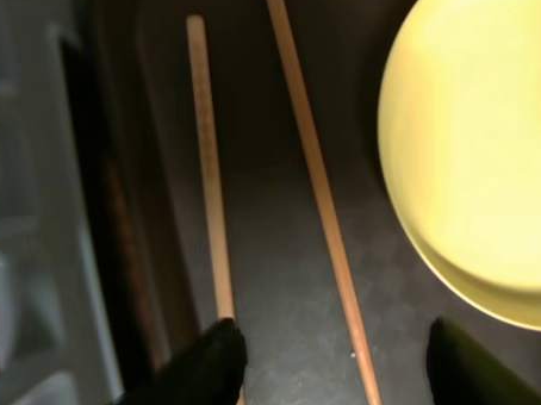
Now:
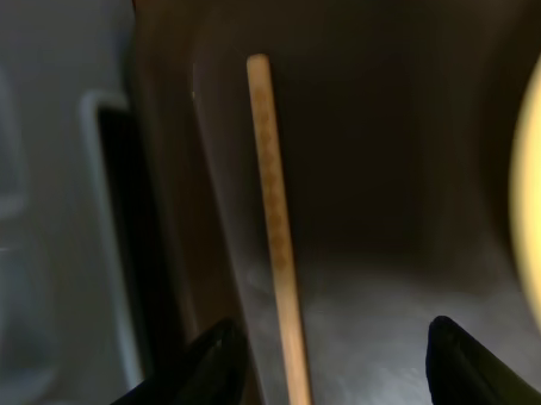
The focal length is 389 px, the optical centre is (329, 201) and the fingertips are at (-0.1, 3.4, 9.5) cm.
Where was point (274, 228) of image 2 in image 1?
[205, 148]
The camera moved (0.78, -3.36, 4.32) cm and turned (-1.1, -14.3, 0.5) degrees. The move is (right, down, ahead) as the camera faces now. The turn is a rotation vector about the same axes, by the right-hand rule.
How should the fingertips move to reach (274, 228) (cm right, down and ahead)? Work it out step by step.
In image 1: (205, 148)
Lens distortion: small
Without the rotation = (205, 148) rotated by (1.1, 14.3, -0.5) degrees = (305, 144)
Parallax in y = 144 - 228 = -84 px
Pixels from centre = 144 - 201 = -57 px
Depth = (focal length * move down - pixels from centre * move ahead) / parallax = (389 * (-3.36) - (-57) * 4.32) / (-84) = (-1307.04 - (-246.24)) / (-84) = -1060.8 / (-84) = 12.6 cm
Right of the camera = (x - centre x) * depth / focal length = (274 - 329) * 12.6 / 389 = -1.8 cm
Down from the camera = (y - centre y) * depth / focal length = (228 - 201) * 12.6 / 389 = 0.9 cm
From the fingertips = (right, down, depth) - fingertips = (-1.8, 0.9, 12.6) - (-0.1, 3.4, 9.5) = (-1.7, -2.5, 3.1) cm
Between the fingers? no
